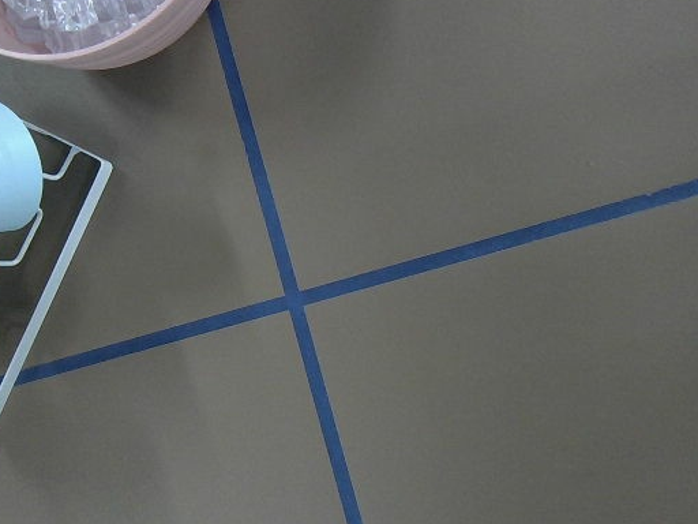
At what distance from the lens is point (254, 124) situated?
0.42 meters

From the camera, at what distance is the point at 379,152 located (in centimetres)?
41.6

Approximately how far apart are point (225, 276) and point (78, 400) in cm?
13.4

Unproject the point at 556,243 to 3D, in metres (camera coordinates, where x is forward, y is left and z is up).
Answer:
(0.404, -0.131, 0.012)

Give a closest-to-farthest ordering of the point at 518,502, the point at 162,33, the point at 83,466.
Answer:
the point at 162,33
the point at 518,502
the point at 83,466

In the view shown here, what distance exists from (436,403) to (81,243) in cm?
26.4

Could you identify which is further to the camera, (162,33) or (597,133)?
(597,133)

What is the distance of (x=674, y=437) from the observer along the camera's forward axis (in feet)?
1.29

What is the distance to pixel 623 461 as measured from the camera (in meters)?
0.40

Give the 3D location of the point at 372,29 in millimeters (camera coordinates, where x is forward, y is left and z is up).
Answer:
(420, -16, 153)

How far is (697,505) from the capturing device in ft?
1.28

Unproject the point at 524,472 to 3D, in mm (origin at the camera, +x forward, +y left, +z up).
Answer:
(400, -110, -132)

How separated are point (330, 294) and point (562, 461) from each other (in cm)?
17.9

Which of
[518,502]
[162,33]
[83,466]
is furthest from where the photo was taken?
[83,466]

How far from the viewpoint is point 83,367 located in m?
0.43

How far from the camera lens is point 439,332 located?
16.08 inches

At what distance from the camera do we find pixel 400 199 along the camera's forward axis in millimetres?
414

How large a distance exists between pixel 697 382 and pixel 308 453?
0.24 metres

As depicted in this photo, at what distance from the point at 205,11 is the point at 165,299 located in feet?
0.65

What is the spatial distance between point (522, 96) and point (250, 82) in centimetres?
17.9

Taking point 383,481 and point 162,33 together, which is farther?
point 383,481

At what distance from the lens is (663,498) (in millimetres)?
392

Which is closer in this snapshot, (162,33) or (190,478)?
(162,33)
